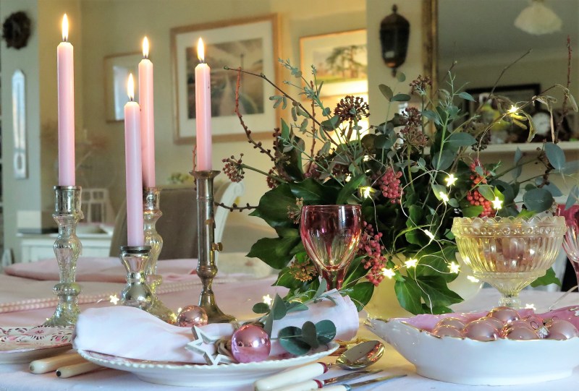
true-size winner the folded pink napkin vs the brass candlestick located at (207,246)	the folded pink napkin
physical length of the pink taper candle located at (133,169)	21 centimeters
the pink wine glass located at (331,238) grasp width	7 centimeters
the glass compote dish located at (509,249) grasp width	12 centimeters
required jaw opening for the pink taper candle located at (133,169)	2 centimeters
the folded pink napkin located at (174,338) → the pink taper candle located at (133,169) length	28 centimeters
